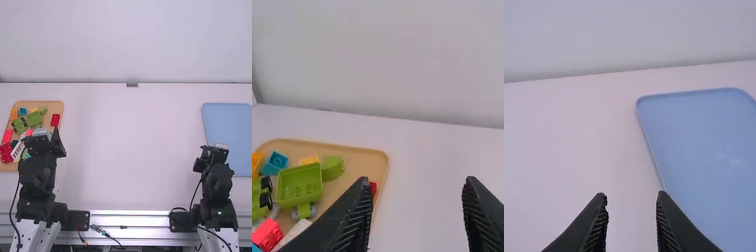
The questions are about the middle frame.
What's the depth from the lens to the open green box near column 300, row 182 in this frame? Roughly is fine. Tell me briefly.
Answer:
Approximately 0.41m.
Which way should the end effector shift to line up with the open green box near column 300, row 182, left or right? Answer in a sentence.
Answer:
It's left for the open green box near column 300, row 182.
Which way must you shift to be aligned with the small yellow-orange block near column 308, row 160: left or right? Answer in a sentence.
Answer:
That's left.
